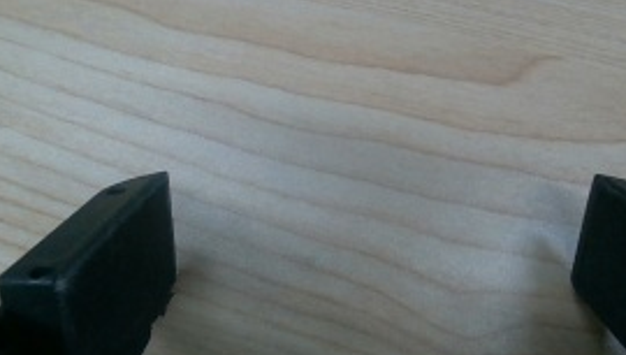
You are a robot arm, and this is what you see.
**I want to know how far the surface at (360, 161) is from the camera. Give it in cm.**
about 11.6 cm

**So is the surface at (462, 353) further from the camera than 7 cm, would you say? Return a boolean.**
true

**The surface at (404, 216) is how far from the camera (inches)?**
about 4.3 in

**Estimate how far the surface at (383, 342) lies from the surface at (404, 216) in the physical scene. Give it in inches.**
about 1.1 in

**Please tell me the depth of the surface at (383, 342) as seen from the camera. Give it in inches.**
about 4.0 in

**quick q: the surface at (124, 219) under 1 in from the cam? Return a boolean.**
false

